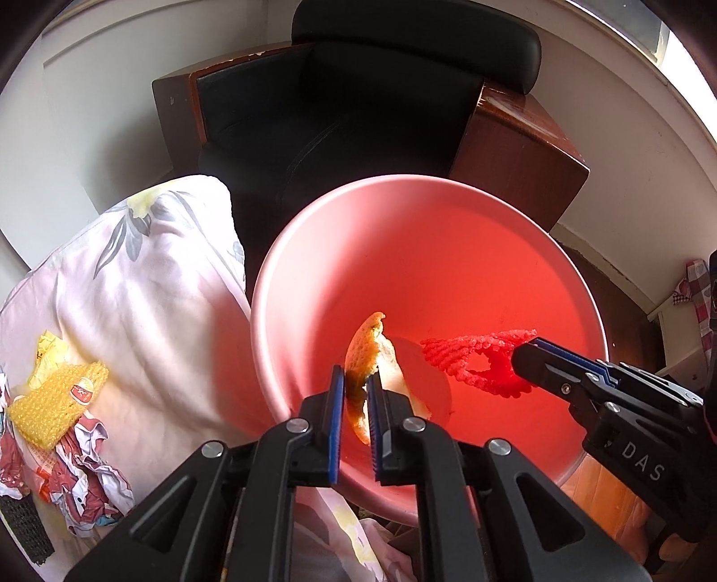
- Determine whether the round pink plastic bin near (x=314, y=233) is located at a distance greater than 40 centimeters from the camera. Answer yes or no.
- no
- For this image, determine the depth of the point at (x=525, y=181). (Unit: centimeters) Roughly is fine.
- 30 centimeters
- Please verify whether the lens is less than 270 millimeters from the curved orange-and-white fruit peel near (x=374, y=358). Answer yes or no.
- yes
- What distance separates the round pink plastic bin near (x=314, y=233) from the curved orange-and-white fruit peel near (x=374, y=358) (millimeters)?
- 91 millimeters
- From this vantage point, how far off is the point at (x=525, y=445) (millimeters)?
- 140 millimeters
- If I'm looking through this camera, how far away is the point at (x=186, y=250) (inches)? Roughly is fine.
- 7 inches
